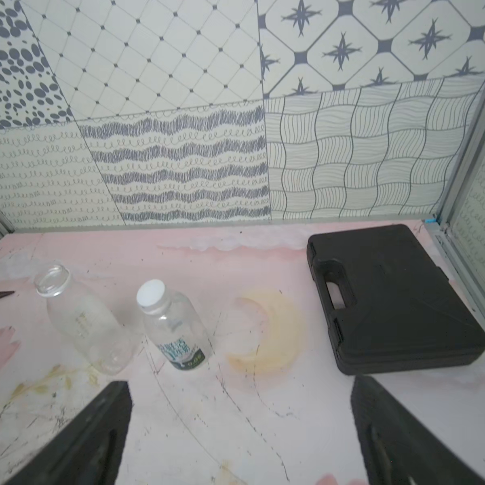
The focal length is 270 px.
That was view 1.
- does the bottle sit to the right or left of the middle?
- left
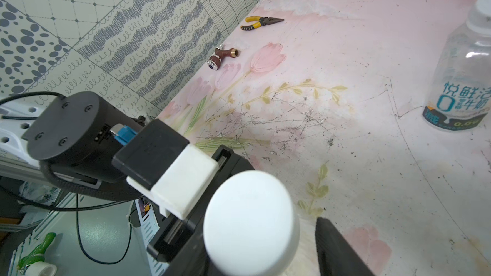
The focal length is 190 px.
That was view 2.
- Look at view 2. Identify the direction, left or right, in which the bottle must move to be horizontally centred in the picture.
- left
